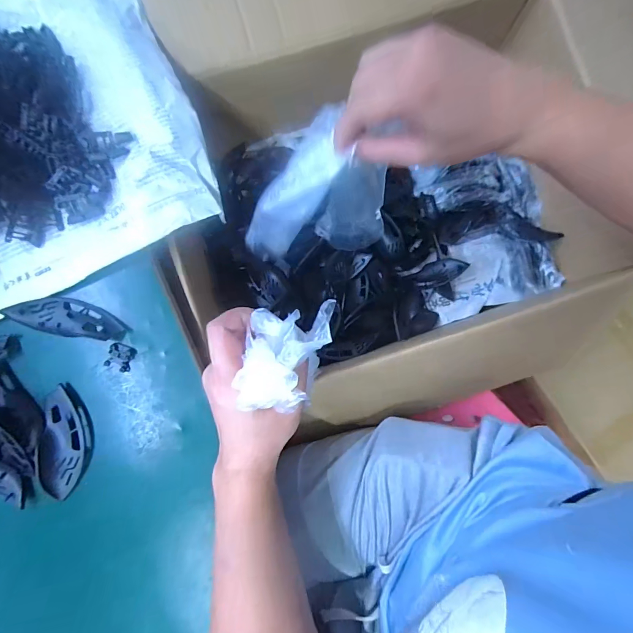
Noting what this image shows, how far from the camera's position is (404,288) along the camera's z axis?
523 mm

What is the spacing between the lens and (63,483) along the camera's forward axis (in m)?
0.33

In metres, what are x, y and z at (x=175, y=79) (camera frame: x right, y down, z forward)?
(-0.145, -0.243, 0.365)

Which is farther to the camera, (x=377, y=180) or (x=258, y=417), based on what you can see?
(x=377, y=180)

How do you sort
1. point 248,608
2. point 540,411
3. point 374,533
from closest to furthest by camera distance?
point 248,608, point 374,533, point 540,411

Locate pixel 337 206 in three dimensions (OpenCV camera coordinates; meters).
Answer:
(0.021, -0.112, 0.360)

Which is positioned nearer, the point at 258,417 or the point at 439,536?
the point at 258,417

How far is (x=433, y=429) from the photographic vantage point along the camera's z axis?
42.5cm

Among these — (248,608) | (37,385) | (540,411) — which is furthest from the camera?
(540,411)

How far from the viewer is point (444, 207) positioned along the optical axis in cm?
51.8

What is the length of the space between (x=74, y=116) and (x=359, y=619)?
2.001 ft

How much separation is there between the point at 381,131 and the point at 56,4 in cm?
37.8

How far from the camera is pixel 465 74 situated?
225 mm

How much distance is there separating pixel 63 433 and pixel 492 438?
44.4cm

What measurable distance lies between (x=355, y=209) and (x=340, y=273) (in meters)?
0.12

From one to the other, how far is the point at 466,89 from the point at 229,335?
235mm

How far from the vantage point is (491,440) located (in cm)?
40.8

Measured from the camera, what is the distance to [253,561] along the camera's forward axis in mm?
285

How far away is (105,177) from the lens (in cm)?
35.4

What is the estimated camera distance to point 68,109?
35.0 cm

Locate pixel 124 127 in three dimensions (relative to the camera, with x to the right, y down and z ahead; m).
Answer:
(-0.191, -0.189, 0.354)

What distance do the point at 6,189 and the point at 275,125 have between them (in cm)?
36.4

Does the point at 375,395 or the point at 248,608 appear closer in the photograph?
the point at 248,608
